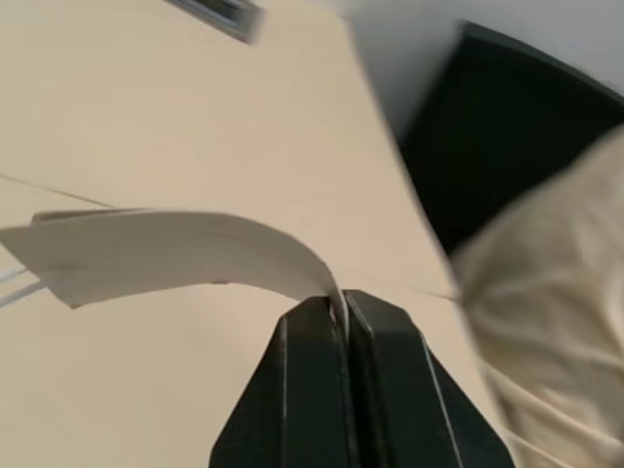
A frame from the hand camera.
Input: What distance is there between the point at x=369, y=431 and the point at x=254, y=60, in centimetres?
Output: Approx. 49.9 centimetres.
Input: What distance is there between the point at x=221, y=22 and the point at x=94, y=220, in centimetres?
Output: Approx. 48.2 centimetres.
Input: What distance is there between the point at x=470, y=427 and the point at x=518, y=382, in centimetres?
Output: Approx. 45.6 centimetres.
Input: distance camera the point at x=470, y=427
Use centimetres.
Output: Approx. 6.7 centimetres.
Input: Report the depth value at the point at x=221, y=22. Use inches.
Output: Approx. 21.2 inches.
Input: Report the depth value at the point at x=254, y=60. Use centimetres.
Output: Approx. 53.1 centimetres.
